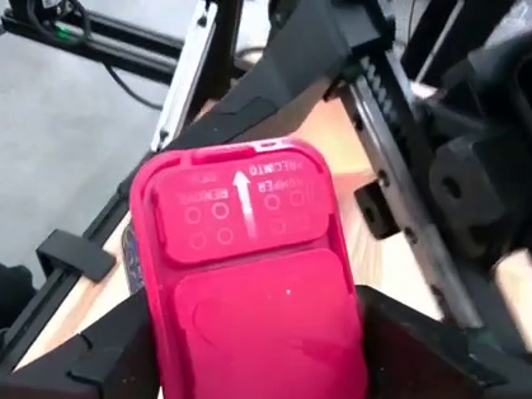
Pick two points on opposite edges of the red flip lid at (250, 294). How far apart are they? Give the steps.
Physical size: about 4.5 cm
Endpoints: (150, 314), (350, 275)
Apparent size = sqrt((350 - 150)^2 + (314 - 275)^2) = 204 px
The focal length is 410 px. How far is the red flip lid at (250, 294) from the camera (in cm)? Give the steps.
Distance from the camera = focal length * physical size / apparent size = 410 * 4.5 / 204 = 9.0 cm
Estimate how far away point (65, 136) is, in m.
1.482
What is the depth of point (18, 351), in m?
0.282
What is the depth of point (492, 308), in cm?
12.6
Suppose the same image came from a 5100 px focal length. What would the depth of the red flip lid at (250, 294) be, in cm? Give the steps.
Distance from the camera = focal length * physical size / apparent size = 5100 * 4.5 / 204 = 112.5 cm
